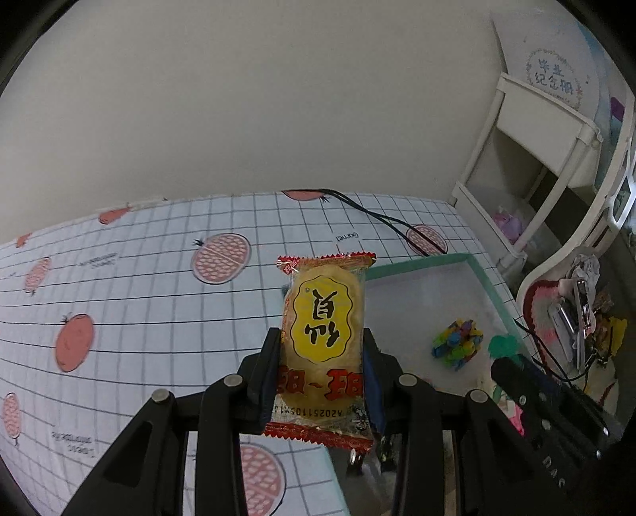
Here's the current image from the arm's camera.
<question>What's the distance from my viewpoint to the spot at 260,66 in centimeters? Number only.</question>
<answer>23.1</answer>
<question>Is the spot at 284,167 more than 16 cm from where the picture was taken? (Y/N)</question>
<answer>Y</answer>
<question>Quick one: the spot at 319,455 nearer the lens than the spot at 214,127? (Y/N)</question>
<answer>Y</answer>
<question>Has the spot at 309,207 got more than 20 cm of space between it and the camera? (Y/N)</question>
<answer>Y</answer>
